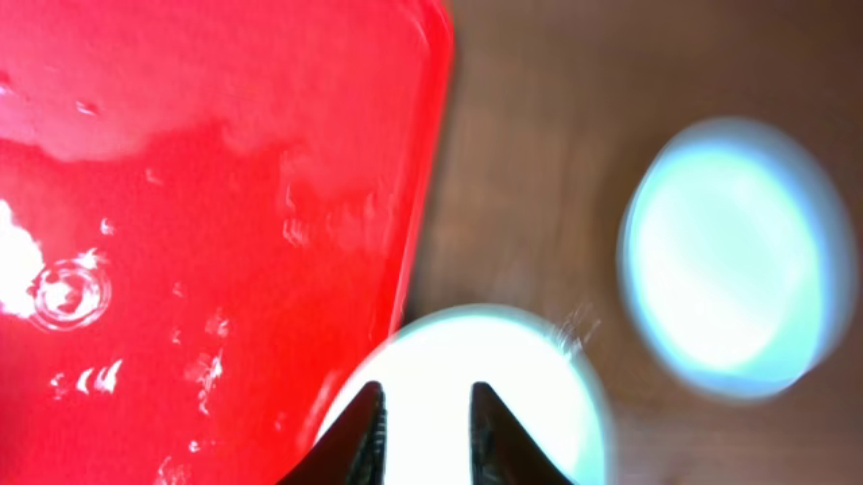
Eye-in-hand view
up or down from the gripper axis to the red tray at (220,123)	Up
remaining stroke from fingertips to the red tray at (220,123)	18 cm
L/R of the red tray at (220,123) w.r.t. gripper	Left
